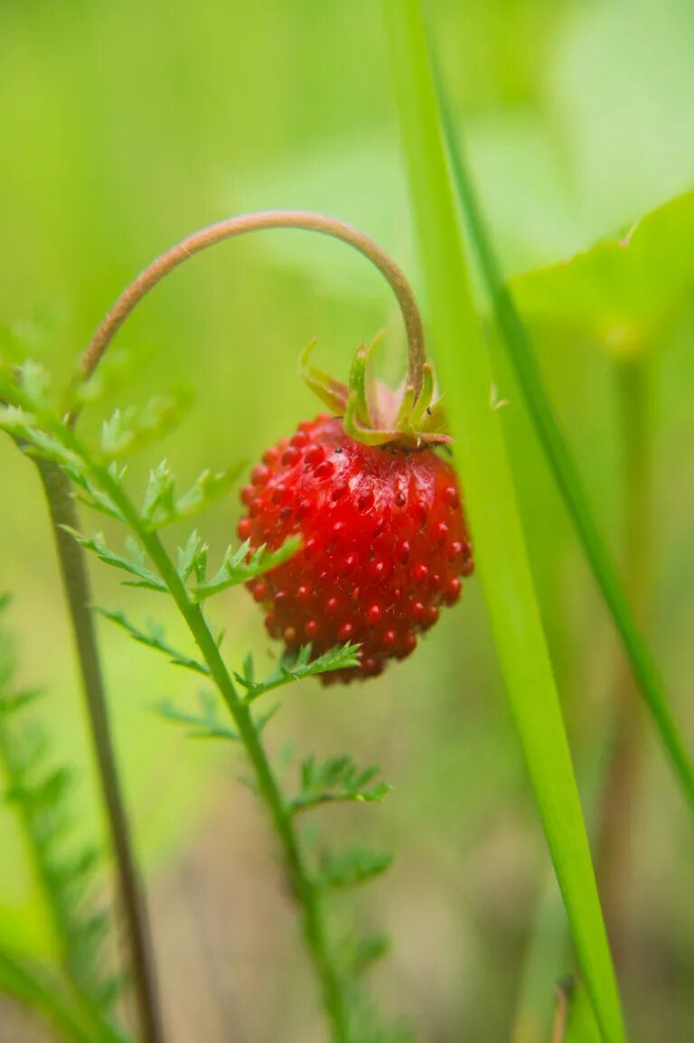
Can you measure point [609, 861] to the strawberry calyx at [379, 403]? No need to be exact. 0.06 meters.
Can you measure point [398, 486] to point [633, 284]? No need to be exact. 0.04 meters.
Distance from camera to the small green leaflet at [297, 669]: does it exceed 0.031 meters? Yep.
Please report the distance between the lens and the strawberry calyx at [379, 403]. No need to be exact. 0.09 meters.
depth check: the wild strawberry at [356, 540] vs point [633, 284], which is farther Point [633, 284].
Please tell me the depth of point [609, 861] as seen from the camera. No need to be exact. 0.13 meters.
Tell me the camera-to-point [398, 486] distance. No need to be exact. 0.08 meters.
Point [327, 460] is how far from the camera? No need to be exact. 0.08 meters.
